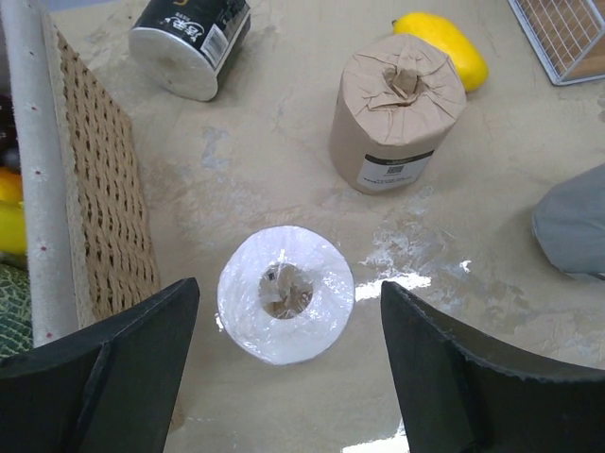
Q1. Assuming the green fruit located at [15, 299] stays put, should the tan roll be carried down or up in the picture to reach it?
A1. down

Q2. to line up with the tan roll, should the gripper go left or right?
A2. right

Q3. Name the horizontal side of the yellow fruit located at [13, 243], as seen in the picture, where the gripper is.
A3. right

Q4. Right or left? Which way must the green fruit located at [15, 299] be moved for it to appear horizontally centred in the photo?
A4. right

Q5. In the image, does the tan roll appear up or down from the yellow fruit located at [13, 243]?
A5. up

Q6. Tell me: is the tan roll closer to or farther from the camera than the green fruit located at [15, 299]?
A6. farther

